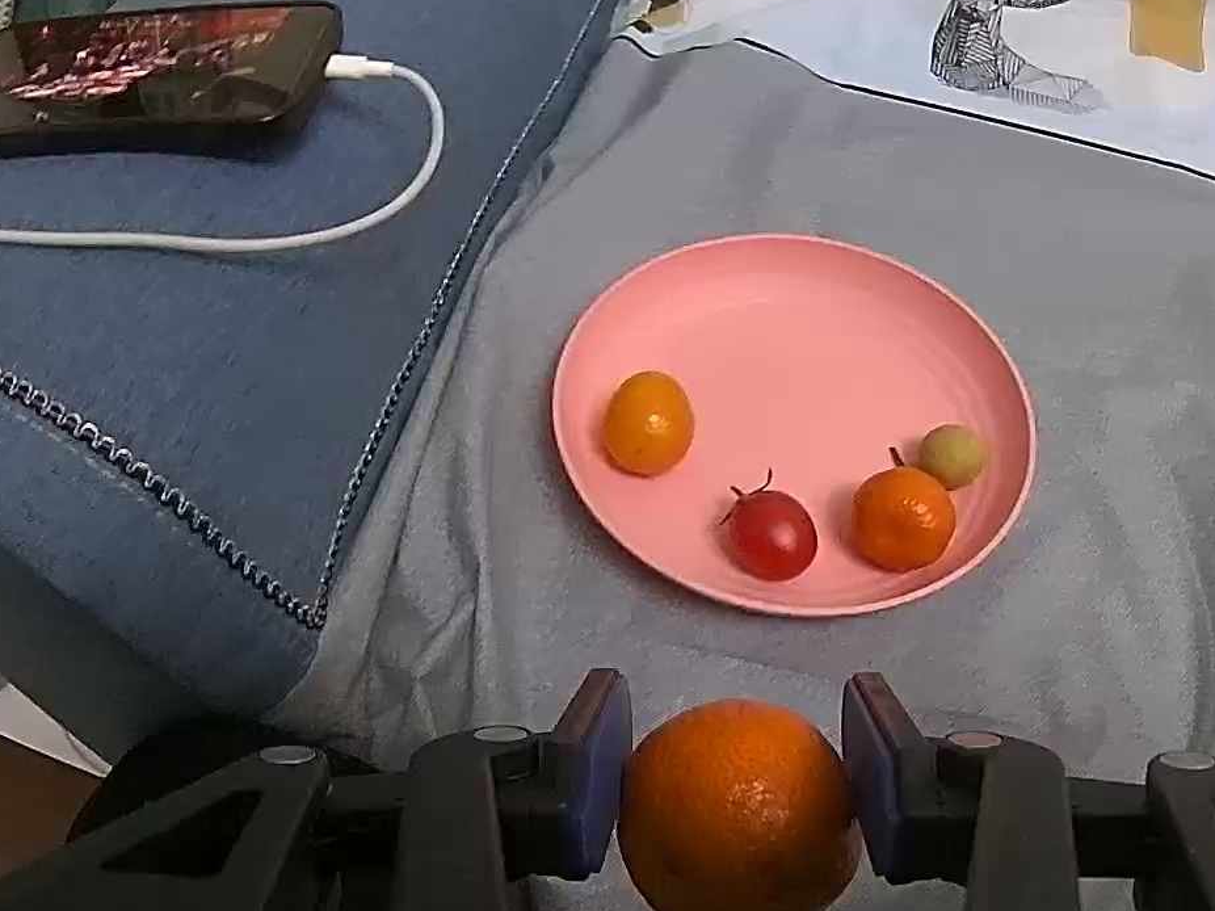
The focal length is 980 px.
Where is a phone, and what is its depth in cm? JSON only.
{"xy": [139, 79], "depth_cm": 26.2}
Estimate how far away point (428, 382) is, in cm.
37.6
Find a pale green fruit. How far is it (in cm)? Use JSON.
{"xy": [954, 456], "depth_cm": 38.1}
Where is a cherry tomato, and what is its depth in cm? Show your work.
Position in the image: (770, 536)
Edges: (734, 500), (805, 571)
Apparent size = √((805 - 734)² + (571 - 500)²) = 100 px
True size ≈ 3.7 cm
Depth = focal length × true size / apparent size = 980 × 3.7 / 100 = 36.3 cm
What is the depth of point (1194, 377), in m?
0.447
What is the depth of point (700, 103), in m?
0.527
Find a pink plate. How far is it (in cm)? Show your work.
Position in the image: (768, 314)
Edges: (551, 426), (1035, 426)
Apparent size = 1035 - 551 = 484 px
True size ≈ 19.5 cm
Depth = focal length × true size / apparent size = 980 × 19.5 / 484 = 39.5 cm
